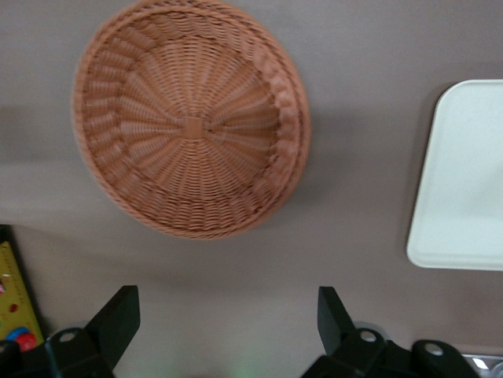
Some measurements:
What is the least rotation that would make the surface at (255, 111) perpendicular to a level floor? Approximately 86°
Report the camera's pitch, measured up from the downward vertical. Approximately 22°
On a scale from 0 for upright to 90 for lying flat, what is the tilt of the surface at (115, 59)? Approximately 33°
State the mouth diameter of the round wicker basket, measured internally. Approximately 11in
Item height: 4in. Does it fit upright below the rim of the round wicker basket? No
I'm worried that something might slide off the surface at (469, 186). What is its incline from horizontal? Approximately 1°
